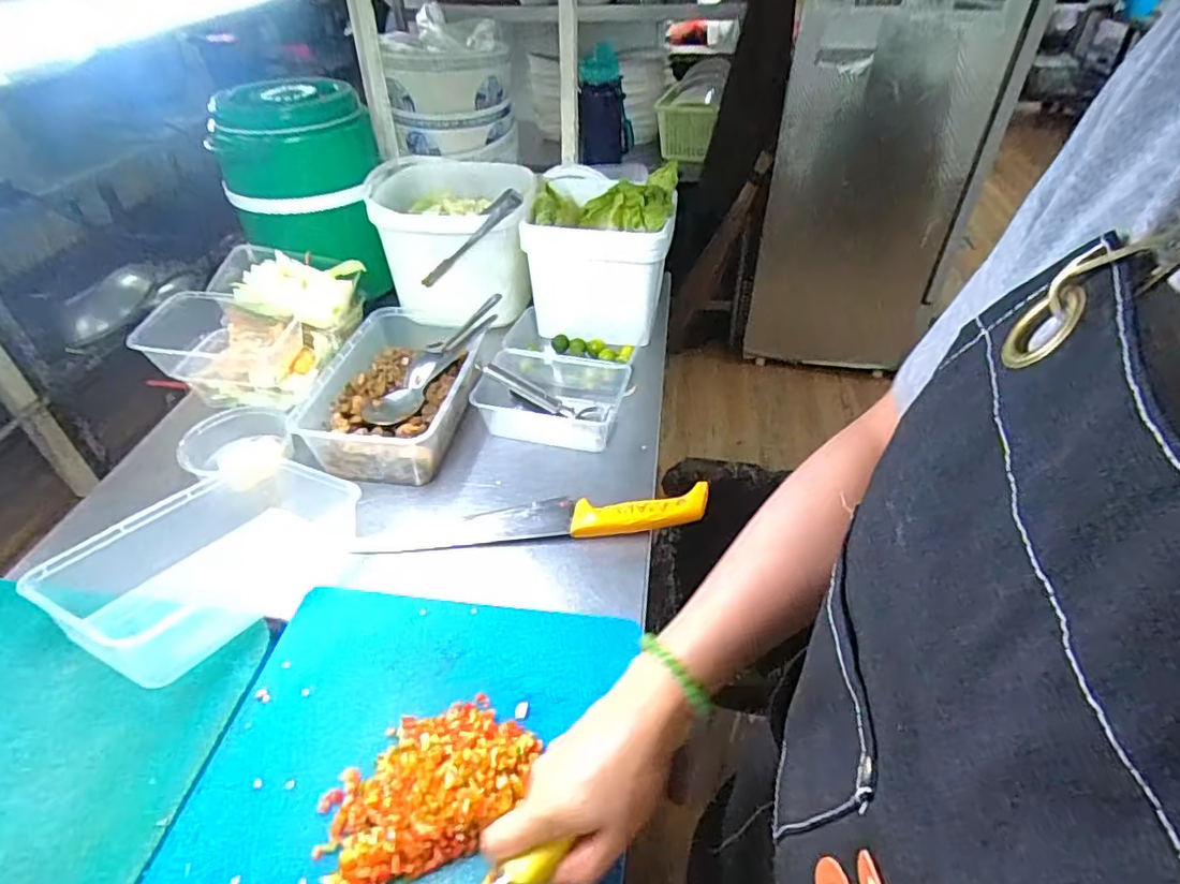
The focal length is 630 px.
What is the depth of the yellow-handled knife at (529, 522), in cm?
63.5
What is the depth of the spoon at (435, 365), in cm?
76.7
